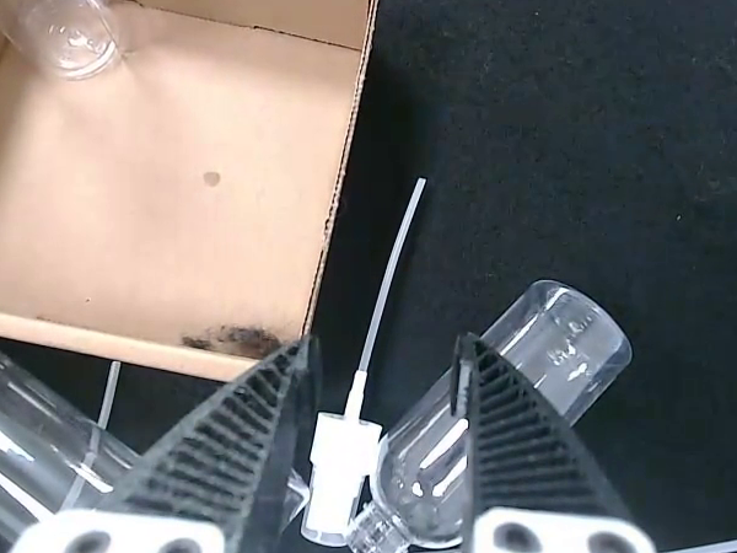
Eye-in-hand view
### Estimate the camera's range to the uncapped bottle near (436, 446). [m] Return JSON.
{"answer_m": 0.175}

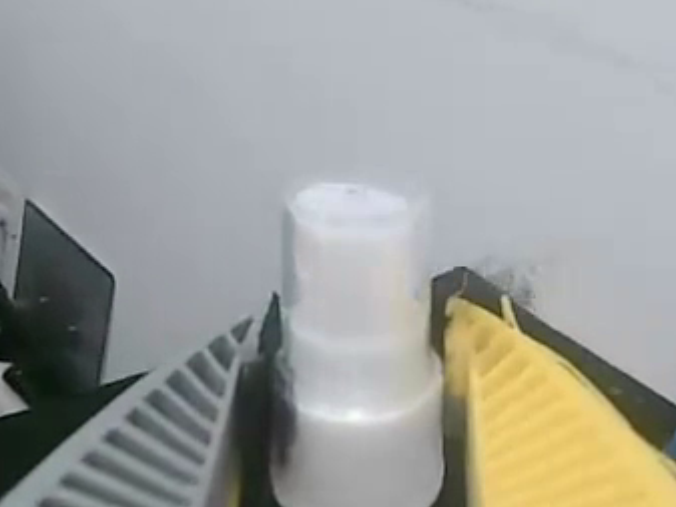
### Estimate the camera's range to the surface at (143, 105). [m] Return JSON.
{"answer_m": 1.244}

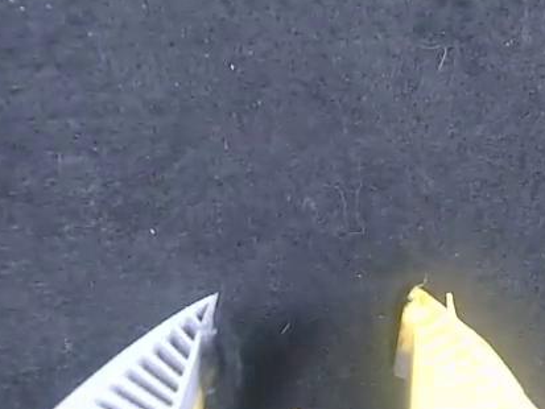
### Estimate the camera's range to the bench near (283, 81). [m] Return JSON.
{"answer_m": 0.137}

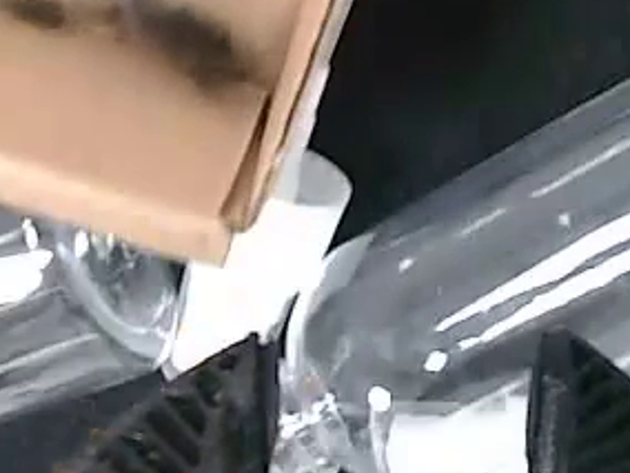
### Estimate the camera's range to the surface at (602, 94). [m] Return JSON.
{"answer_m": 0.150}

